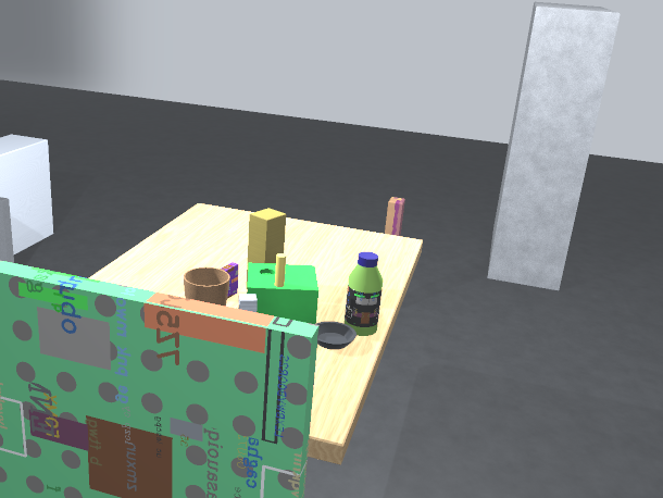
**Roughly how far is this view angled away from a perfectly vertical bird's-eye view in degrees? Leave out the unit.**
68

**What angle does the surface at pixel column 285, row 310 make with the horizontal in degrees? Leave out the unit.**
90

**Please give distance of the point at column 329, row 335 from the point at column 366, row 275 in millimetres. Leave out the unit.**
107

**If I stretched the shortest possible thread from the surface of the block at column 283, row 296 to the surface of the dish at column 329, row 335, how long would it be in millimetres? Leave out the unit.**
6

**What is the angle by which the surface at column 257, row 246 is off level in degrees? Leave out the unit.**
90

